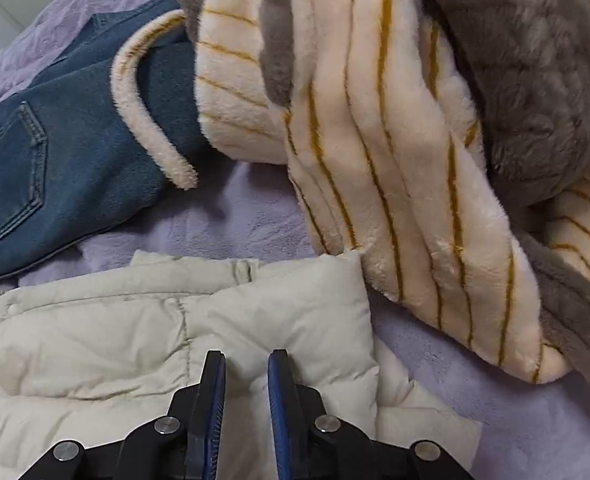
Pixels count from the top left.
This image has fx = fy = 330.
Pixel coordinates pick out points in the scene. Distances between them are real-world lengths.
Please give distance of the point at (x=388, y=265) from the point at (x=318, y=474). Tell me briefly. 8.6 centimetres
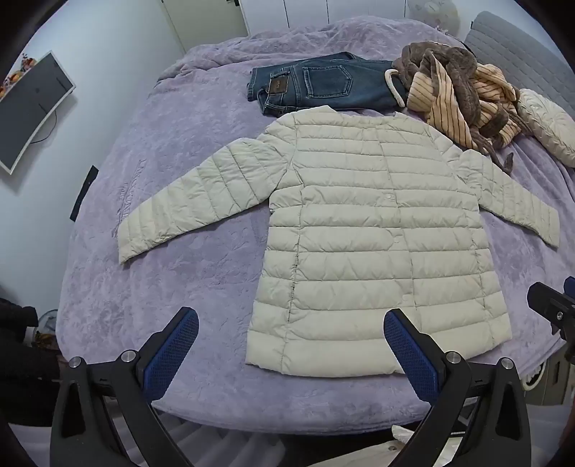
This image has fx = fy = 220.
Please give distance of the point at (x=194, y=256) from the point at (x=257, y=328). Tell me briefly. 18.0 centimetres
